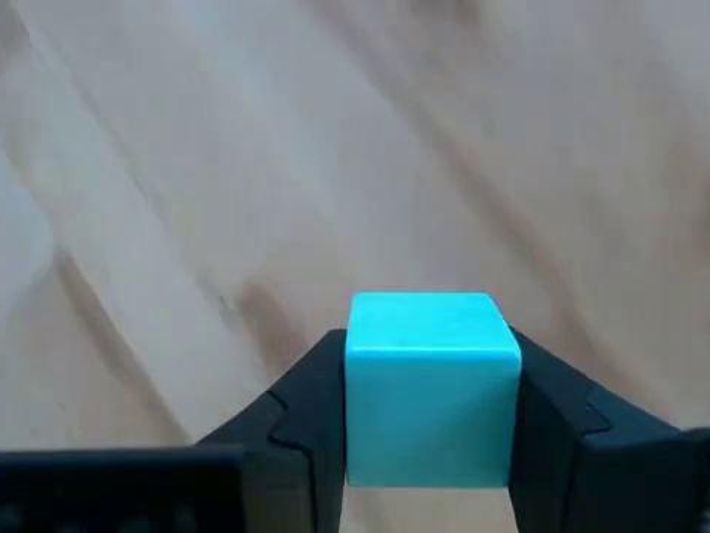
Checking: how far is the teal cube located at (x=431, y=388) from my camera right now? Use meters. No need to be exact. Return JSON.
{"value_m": 0.08}
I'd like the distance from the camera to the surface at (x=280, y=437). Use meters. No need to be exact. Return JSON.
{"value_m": 0.06}
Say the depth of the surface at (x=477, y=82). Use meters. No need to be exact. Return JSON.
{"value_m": 0.13}
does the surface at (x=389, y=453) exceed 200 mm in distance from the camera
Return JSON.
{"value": false}
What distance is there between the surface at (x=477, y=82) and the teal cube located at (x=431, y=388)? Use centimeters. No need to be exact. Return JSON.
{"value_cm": 9}
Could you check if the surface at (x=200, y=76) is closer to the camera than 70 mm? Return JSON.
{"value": false}
